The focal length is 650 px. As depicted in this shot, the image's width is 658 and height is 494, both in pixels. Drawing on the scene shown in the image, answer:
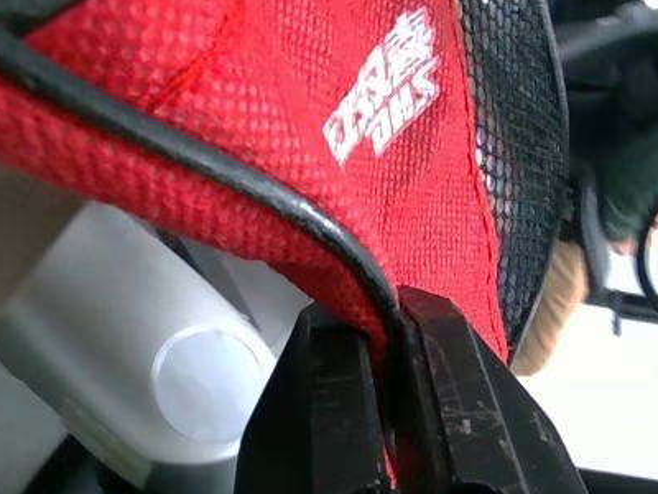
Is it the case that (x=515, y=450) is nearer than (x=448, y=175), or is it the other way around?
(x=515, y=450)

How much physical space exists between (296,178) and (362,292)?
0.017 metres

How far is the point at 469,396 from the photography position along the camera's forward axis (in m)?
0.071

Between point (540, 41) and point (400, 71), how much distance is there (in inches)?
4.56

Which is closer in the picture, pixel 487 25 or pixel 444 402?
pixel 444 402

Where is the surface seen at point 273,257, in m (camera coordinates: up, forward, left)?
(-0.001, 0.073, 0.006)

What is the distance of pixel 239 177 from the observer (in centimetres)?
6.2

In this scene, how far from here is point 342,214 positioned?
7.3 cm

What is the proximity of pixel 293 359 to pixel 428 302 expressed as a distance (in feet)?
0.068

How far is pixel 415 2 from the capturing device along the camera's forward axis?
5.77 inches

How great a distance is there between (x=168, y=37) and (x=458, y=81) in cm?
12.7

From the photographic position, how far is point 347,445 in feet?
0.211

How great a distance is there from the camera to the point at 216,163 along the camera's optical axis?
60 mm

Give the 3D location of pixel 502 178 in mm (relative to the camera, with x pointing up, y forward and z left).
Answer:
(22, 208, -55)

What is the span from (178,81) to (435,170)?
10.8 cm

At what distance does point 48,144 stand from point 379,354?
4.6 centimetres

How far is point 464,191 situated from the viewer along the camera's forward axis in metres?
0.175

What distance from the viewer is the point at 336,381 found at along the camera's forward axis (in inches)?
2.79

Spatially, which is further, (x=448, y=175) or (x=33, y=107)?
(x=448, y=175)

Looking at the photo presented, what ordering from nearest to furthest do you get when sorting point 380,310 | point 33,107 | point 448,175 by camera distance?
point 33,107, point 380,310, point 448,175

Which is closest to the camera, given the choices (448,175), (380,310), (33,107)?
(33,107)

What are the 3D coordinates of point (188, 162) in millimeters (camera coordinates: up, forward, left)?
(8, 59, 13)

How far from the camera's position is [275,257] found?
0.073 metres
